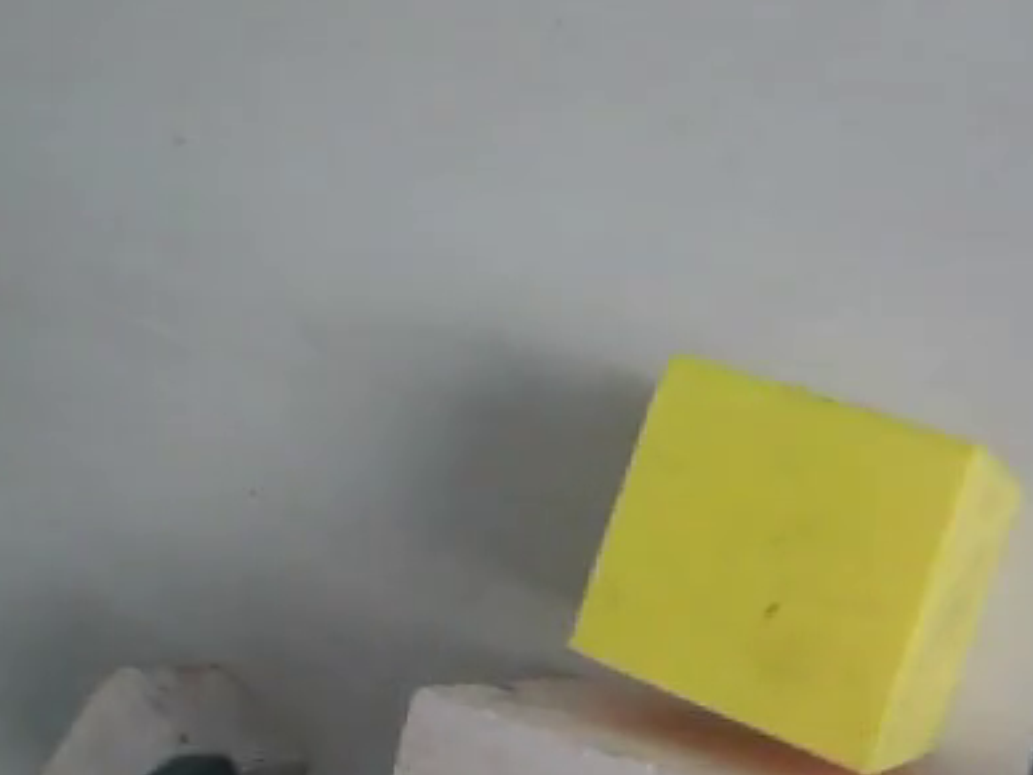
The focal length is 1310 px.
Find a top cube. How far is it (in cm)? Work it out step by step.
Pixel: (800, 544)
Opposite edges: (741, 723), (851, 406)
Size in the image = sqrt((851 - 741)^2 + (723 - 406)^2) = 336 px
True size ≈ 5.8 cm
Depth = focal length * true size / size in the image = 1310 * 5.8 / 336 = 22.6 cm
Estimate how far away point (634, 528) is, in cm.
23.9
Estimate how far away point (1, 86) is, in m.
0.41
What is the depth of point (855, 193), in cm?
29.4
